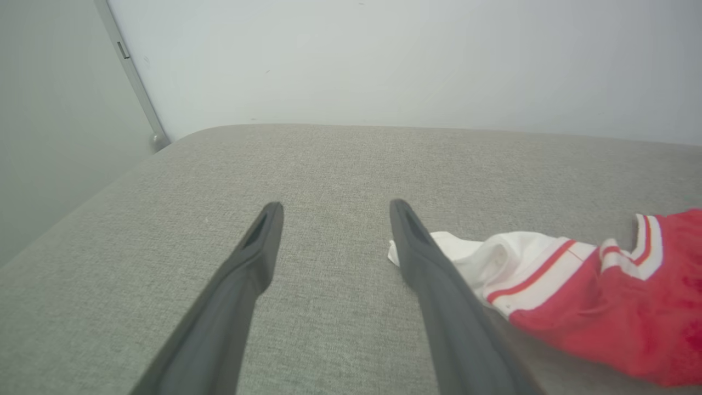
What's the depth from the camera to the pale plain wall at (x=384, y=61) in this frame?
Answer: ~540 mm
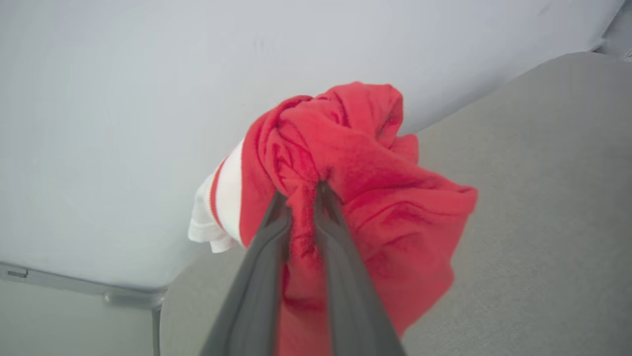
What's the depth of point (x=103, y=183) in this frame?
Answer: ~464 mm
